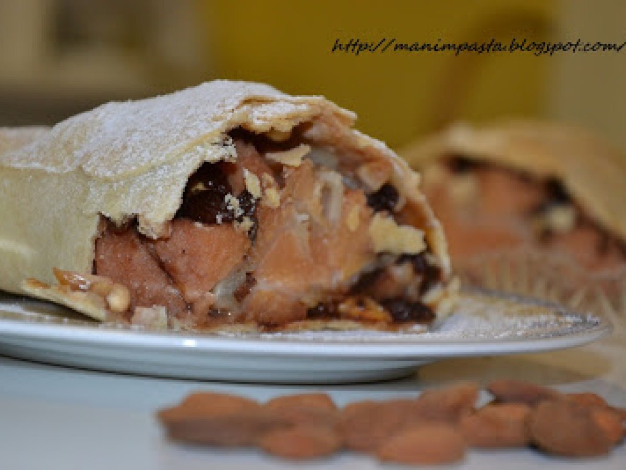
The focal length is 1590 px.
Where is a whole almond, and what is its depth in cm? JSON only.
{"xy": [423, 445], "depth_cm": 37.8}
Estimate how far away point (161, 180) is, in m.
0.49
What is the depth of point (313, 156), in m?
0.56
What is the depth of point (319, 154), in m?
0.56
